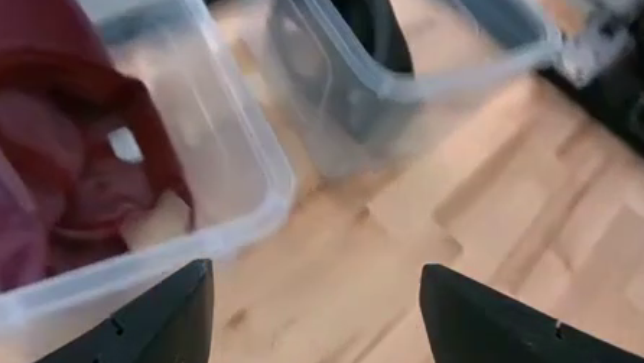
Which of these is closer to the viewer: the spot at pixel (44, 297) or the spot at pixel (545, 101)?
The spot at pixel (44, 297).
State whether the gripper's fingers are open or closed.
Open, with a gap between them
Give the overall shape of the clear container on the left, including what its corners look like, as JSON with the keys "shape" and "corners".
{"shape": "rectangular", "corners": "rounded"}
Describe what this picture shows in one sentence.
A blurry view past two black gripper fingers shows a wooden surface with two clear plastic bins, the left one holding dark red items and the other holding something dark.
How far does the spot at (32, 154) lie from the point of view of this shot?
~0.307m.
